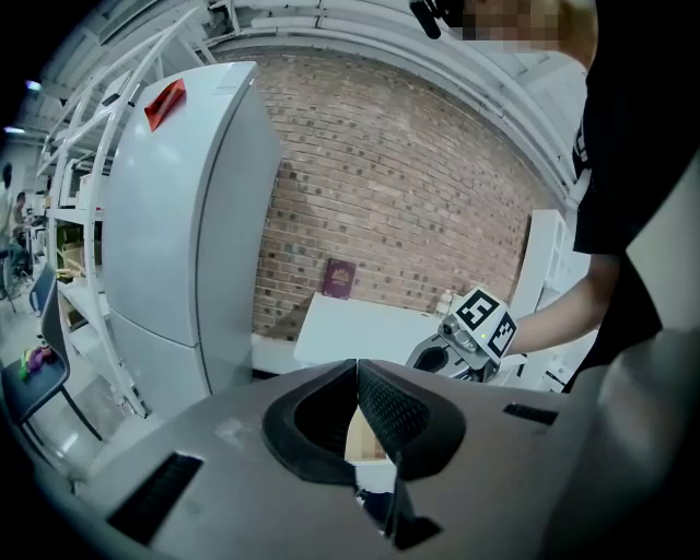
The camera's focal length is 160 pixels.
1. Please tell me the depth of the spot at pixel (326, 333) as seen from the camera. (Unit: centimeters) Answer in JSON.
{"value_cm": 58.5}
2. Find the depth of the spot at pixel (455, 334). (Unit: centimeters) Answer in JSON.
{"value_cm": 21.6}
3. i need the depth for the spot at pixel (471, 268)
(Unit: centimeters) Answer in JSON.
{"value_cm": 112.8}
